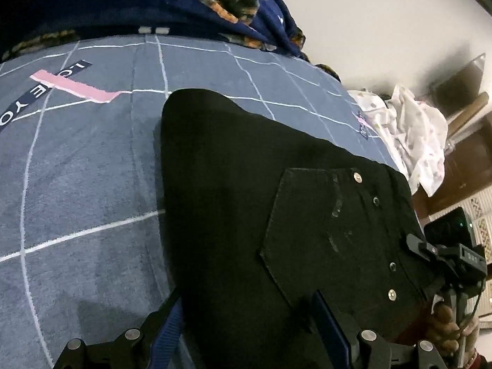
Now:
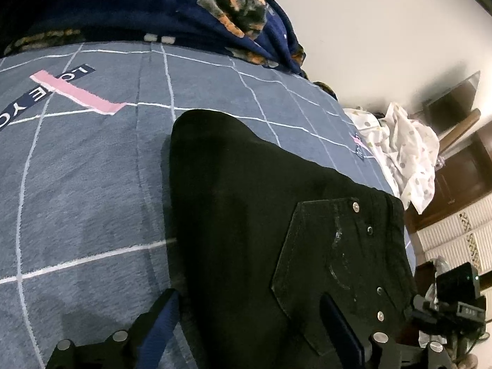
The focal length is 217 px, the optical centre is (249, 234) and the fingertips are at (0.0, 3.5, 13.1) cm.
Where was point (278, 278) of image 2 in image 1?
[267, 244]
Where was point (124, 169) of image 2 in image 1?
[118, 150]
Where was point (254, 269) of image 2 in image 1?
[240, 236]
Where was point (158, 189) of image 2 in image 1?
[151, 166]
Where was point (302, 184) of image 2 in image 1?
[291, 153]
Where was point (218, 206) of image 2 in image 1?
[202, 176]
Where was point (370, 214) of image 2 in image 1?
[375, 186]
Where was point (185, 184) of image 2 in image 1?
[173, 158]
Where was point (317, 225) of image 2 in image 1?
[310, 192]
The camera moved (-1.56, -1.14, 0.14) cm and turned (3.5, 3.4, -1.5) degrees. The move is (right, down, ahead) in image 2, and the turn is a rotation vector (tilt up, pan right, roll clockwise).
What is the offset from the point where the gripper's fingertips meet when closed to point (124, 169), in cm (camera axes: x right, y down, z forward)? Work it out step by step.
Same point in image 1: (118, 150)
Lens distortion: too large to triangulate
Depth by eye ≈ 12.1 cm
Right of the camera ≈ -8.3 cm
Down from the camera ≈ -4.3 cm
Offset = (right, down, depth) − fingertips = (-8.3, -4.3, 12.1) − (0.0, 3.5, 13.1) = (-8.3, -7.8, -1.0) cm
Between the fingers? no
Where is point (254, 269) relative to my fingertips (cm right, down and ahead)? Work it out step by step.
Same point in image 1: (240, 236)
Lens distortion: small
With the camera's turn undone = (240, 236) rotated by (-3.5, -3.4, 1.5) degrees = (227, 249)
Parallax in x = 227 − 254 = -27 px
Pixels from centre = 227 − 249 = -22 px
Depth = (focal length × move right − pixels from centre × move ahead) / parallax = (217 × (-1.56) − (-22) × 0.14) / (-27) = (-338.52 − (-3.08)) / (-27) = -335.44 / (-27) = 12.4 cm
Right of the camera = (x − centre x) × depth / focal length = (254 − 249) × 12.4 / 217 = 0.3 cm
Down from the camera = (y − centre y) × depth / focal length = (269 − 234) × 12.4 / 217 = 2.0 cm
Offset = (right, down, depth) − fingertips = (0.3, 2.0, 12.4) − (0.0, 3.5, 13.1) = (0.3, -1.5, -0.7) cm
Between the fingers? maybe
